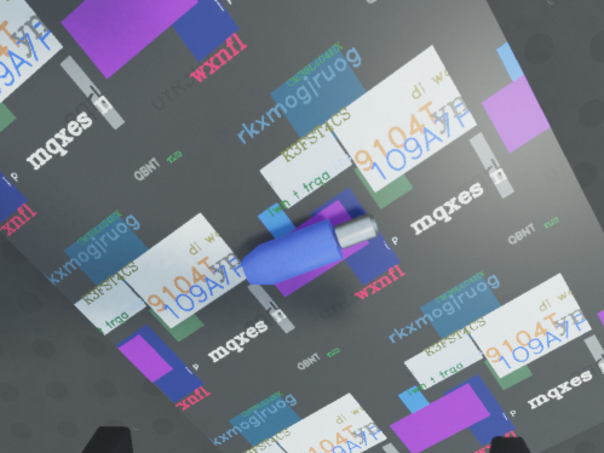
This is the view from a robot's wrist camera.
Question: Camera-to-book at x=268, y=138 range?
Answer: 14.5 cm

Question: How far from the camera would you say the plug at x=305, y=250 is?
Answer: 14.1 cm

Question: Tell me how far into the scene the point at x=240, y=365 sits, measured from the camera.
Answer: 17.2 cm

